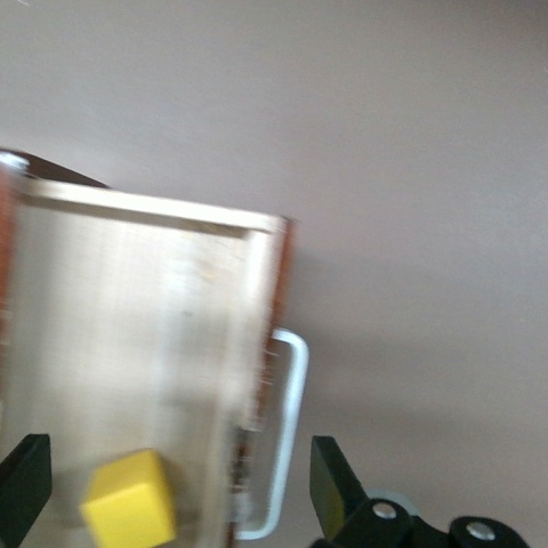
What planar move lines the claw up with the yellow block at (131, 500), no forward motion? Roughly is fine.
Left 2 inches / down 4 inches.
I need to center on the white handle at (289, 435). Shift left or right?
Right.
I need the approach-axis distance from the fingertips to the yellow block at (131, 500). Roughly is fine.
5 inches.
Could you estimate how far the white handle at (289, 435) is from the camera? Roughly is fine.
13 inches.
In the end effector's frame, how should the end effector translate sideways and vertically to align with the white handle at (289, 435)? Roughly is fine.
Right 3 inches / down 3 inches.
